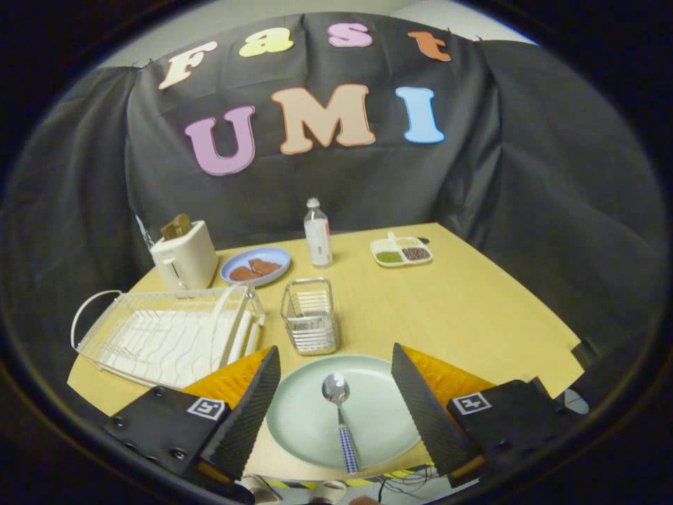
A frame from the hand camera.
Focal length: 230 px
how far between the pale green round plate at (350, 408) and the spot at pixel (444, 261)
A rough figure will do.

About 500 mm, straight-line.

Given 150 mm, is the spot at pixel (195, 344) nearer the camera than that?

No.

How far away from the viewer does the spot at pixel (388, 407) sit? A rough figure will do.

The depth is 231 mm.

By what amount is the spot at pixel (173, 287) deeper than the pale green round plate at (350, 408)? A rough figure will do.

Around 267 mm, I think.

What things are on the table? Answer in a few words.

Toaster, bottle, plates, spoon, dish rack, wire basket, divided dish

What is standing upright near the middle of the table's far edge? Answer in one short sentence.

It is a bottle with a pale label.

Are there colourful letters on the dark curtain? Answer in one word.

Yes

